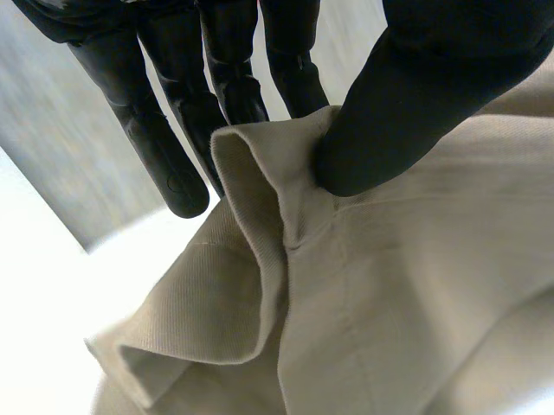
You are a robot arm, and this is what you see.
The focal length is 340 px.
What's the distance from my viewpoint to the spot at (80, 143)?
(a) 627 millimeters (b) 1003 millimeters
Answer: a
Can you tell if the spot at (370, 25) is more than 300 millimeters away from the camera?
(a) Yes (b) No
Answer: a
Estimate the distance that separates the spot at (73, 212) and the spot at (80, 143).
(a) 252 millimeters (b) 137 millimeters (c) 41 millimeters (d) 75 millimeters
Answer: b
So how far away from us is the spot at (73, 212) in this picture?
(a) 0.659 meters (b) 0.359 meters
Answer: a
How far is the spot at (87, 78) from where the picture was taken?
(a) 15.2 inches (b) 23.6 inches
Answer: b
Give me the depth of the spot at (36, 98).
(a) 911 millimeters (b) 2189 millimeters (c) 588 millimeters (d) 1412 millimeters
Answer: c
